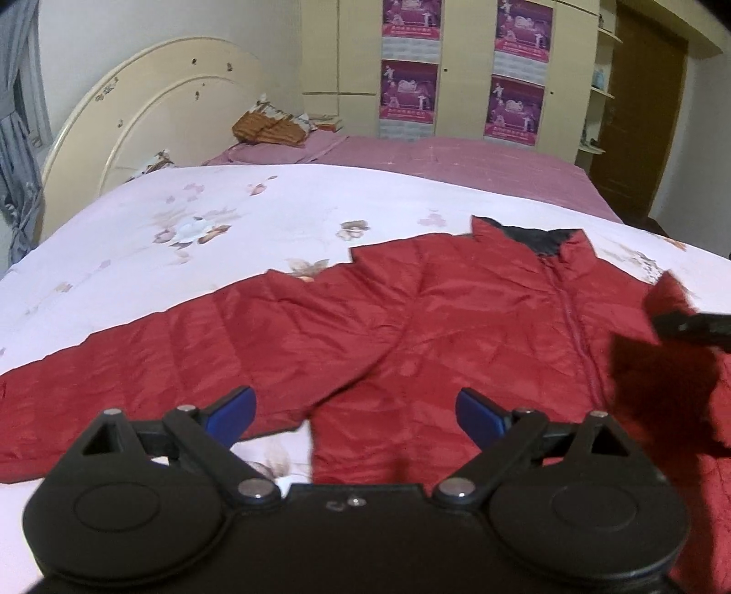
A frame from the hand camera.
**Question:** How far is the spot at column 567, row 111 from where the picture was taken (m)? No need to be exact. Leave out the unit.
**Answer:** 1.74

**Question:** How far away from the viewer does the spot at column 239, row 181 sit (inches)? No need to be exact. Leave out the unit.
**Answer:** 22

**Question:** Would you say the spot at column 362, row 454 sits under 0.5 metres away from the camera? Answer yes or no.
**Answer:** yes

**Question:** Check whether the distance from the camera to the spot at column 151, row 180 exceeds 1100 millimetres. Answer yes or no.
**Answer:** no

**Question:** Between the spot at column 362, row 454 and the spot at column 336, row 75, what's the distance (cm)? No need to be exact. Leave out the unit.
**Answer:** 252

